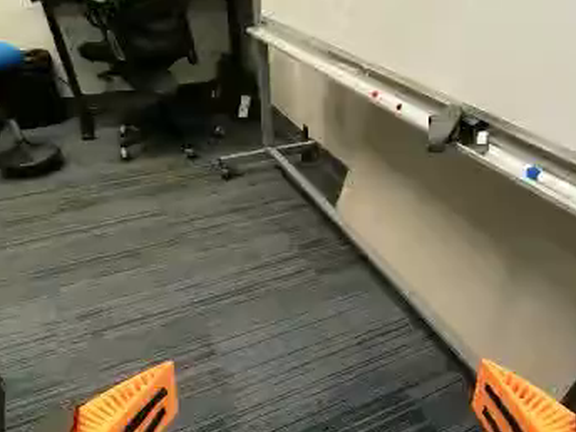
If I drew a straight line from the spot at pixel 124,136 to the office chair seen at 154,30, how long would it be? Report lengths in m. Answer in JSON.
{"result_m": 0.74}
distance from camera to the office chair seen at 154,30? Report lengths in m. Answer in JSON.
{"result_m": 2.27}
how far away is the spot at pixel 200,332 from the camera in this shot
Report lengths in m. Answer in JSON.
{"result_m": 1.30}
Quick one: depth of the spot at pixel 382,20? Report lengths in m. Answer in JSON.
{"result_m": 1.11}
